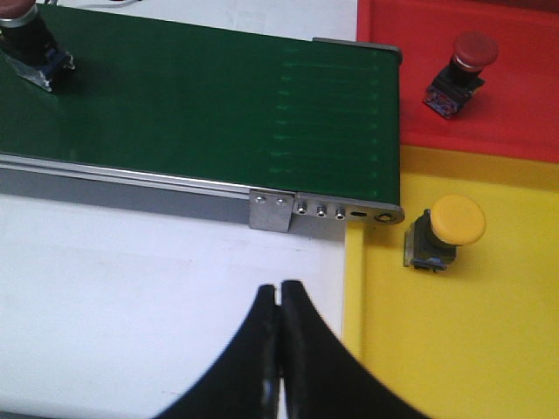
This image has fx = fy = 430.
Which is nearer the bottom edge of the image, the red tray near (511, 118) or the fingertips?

the fingertips

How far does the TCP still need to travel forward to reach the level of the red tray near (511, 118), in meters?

0.341 m

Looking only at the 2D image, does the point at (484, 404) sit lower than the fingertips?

yes

